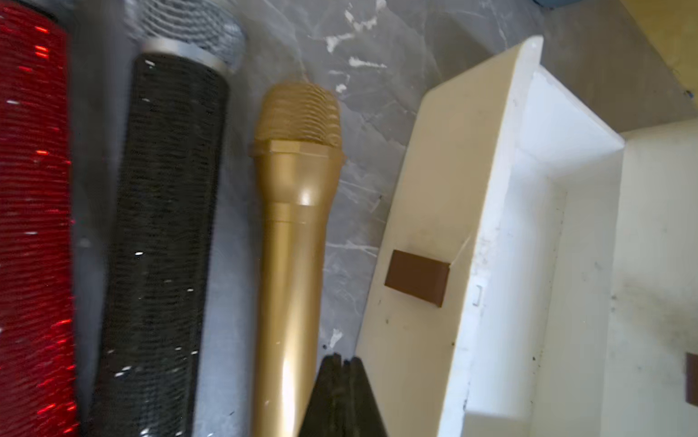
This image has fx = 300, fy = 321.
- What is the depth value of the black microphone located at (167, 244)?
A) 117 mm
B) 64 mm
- A) 117 mm
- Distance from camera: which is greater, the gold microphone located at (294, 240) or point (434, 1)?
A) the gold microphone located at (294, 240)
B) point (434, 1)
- B) point (434, 1)
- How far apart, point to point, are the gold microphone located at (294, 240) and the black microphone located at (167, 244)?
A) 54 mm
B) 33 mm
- A) 54 mm
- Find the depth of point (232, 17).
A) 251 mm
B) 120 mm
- B) 120 mm
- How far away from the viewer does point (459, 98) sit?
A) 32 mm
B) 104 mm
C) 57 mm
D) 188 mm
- D) 188 mm
